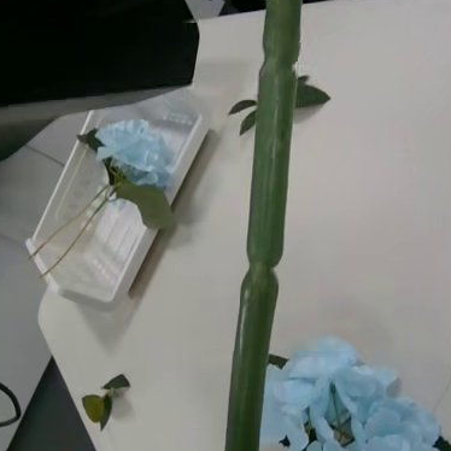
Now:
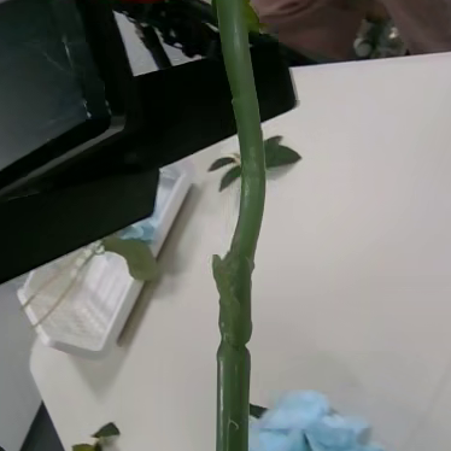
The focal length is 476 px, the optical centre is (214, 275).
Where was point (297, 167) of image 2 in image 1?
[325, 108]
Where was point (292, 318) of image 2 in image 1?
[316, 267]
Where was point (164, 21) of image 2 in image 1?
out of view
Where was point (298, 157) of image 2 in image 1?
[326, 97]
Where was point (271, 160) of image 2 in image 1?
[298, 100]
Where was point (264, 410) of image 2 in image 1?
[284, 361]
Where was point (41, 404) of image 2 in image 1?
[51, 358]
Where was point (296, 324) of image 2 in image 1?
[320, 273]
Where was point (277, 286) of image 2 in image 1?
[301, 234]
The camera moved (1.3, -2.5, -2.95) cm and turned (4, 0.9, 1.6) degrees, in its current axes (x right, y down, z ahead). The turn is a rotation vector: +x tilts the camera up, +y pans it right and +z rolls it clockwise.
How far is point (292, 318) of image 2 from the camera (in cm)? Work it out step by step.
Same point in image 1: (316, 267)
Lens distortion: small
Corrected for the turn = (316, 267) rotated by (-4, -0.9, -1.6) degrees = (309, 297)
Parallax in y = 297 - 318 = -21 px
Pixels from centre = 297 - 275 = 22 px
Depth = (focal length * move down - pixels from centre * move ahead) / parallax = (476 * (-2.5) - 22 * (-2.95)) / (-21) = (-1190 - (-64.9)) / (-21) = -1125.1 / (-21) = 53.6 cm
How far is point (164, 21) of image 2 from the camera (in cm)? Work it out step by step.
Same point in image 1: out of view, so can't triangulate
Estimated depth ≈ 106.3 cm
